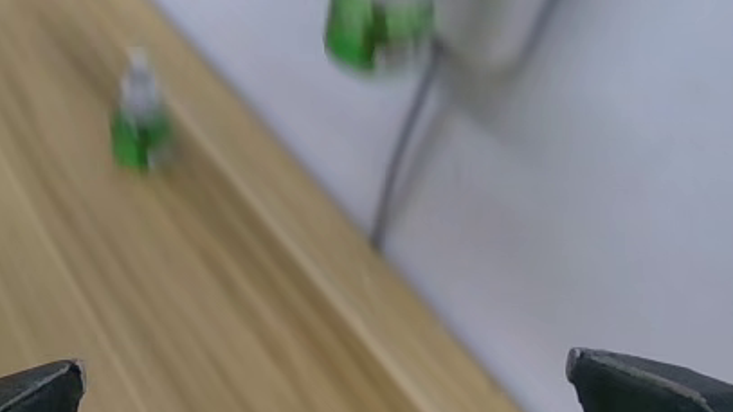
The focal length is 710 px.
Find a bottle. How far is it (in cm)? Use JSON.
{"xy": [139, 130], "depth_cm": 48.5}
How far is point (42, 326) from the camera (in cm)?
40.8
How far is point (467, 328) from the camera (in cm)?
45.0
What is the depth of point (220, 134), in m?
0.54
